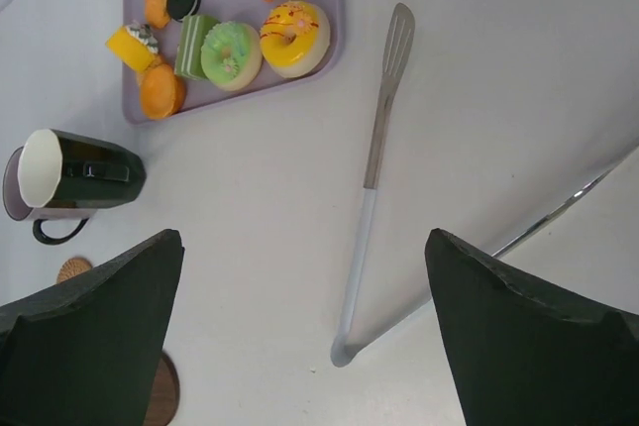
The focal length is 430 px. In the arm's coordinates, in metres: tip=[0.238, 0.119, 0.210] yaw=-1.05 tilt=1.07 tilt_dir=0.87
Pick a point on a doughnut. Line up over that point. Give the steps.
Doughnut: pixel (294, 29)
Where the gripper would land: (447, 228)
Gap right in the image ≈ -0.121 m
Gap up in the image ≈ 0.173 m
Image right, in the arm's axes = (cos(yaw), sin(yaw)) = (cos(-1.05), sin(-1.05)) = (0.498, -0.867)
Image up, in the arm's axes = (-sin(yaw), cos(yaw)) = (0.867, 0.498)
Move = gap right × image right + gap up × image up = -0.121 × (0.498, -0.867) + 0.173 × (0.867, 0.498) = (0.090, 0.191) m
Goal = tip + move = (0.238, 0.119) + (0.090, 0.191) = (0.328, 0.310) m
Distance to move = √(0.090² + 0.191²) = 0.211 m
Lined up to begin with (within 0.02 m)? 0.211 ≥ 0.02, so no
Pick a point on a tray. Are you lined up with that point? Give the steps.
Tray: pixel (230, 2)
Where the gripper would land: (447, 228)
Gap right in the image ≈ -0.223 m
Gap up in the image ≈ 0.240 m
Image right, in the arm's axes = (cos(yaw), sin(yaw)) = (cos(-1.05), sin(-1.05)) = (0.498, -0.867)
Image up, in the arm's axes = (-sin(yaw), cos(yaw)) = (0.867, 0.498)
Move = gap right × image right + gap up × image up = -0.223 × (0.498, -0.867) + 0.240 × (0.867, 0.498) = (0.097, 0.313) m
Goal = tip + move = (0.238, 0.119) + (0.097, 0.313) = (0.335, 0.432) m
Distance to move = √(0.097² + 0.313²) = 0.328 m
Lined up (within 0.02 m)? 0.328 ≥ 0.02, so no
